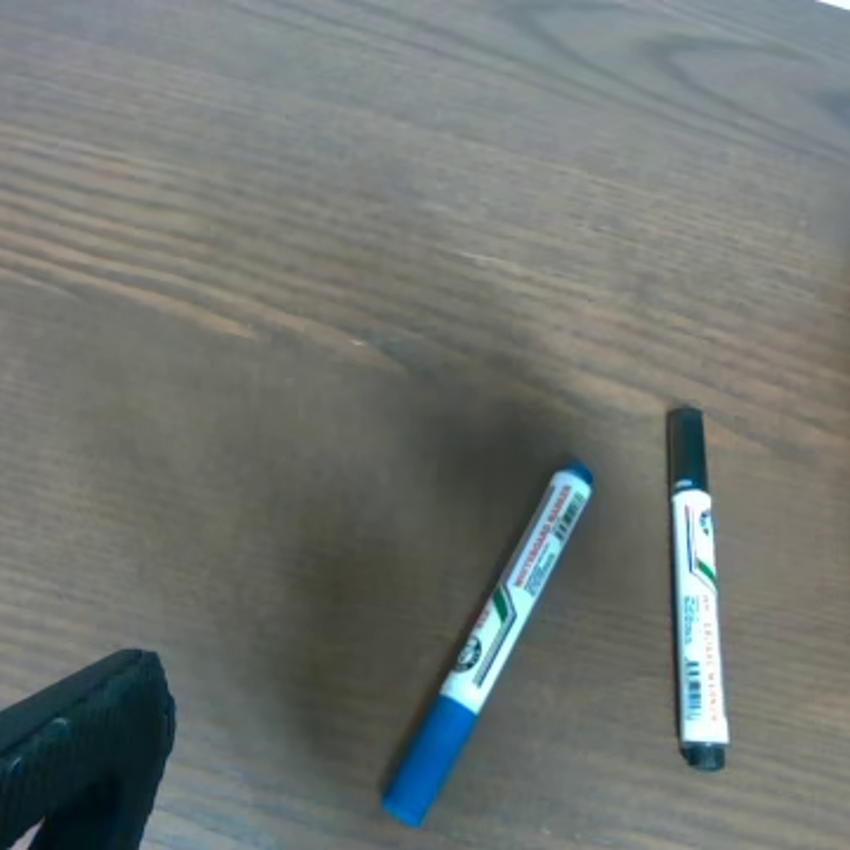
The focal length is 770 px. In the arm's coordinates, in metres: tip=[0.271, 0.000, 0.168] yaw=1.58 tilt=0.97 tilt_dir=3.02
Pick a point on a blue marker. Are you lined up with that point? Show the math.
Blue marker: pixel (442, 740)
Where the gripper would land if it went straight down: (410, 783)
Gap right in the image ≈ 0.010 m
Gap up in the image ≈ 0.013 m
Image right, in the arm's axes = (cos(yaw), sin(yaw)) = (cos(1.58), sin(1.58)) = (-0.009, 1.000)
Image up, in the arm's axes = (-sin(yaw), cos(yaw)) = (-1.000, -0.009)
Move = gap right × image right + gap up × image up = 0.010 × (-0.009, 1.000) + 0.013 × (-1.000, -0.009) = (-0.013, 0.010) m
Goal = tip + move = (0.271, 0.000) + (-0.013, 0.010) = (0.258, 0.010) m
Length of the move = √((-0.013)² + 0.010²) = 0.016 m
Lined up (within 0.02 m)? 0.016 < 0.02, so yes
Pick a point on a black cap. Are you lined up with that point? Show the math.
Black cap: pixel (688, 435)
Where the gripper would land if it went straight down: (410, 783)
Gap right in the image ≈ 0.104 m
Gap up in the image ≈ 0.134 m
Image right, in the arm's axes = (cos(yaw), sin(yaw)) = (cos(1.58), sin(1.58)) = (-0.009, 1.000)
Image up, in the arm's axes = (-sin(yaw), cos(yaw)) = (-1.000, -0.009)
Move = gap right × image right + gap up × image up = 0.104 × (-0.009, 1.000) + 0.134 × (-1.000, -0.009) = (-0.135, 0.103) m
Goal = tip + move = (0.271, 0.000) + (-0.135, 0.103) = (0.136, 0.103) m
Length of the move = √((-0.135)² + 0.103²) = 0.170 m
Lined up (within 0.02 m)? 0.170 ≥ 0.02, so no
